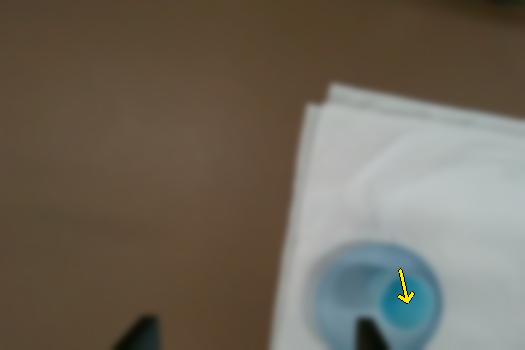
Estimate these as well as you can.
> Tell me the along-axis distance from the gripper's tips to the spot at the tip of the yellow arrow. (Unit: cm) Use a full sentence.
Projected onto the approach axis, the distance from the fingertips to the spot at the tip of the yellow arrow comes to 32.1 centimetres.
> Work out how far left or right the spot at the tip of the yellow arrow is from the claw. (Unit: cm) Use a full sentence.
Taken left-right from the claw, the spot at the tip of the yellow arrow is located 20.0 centimetres to the right.
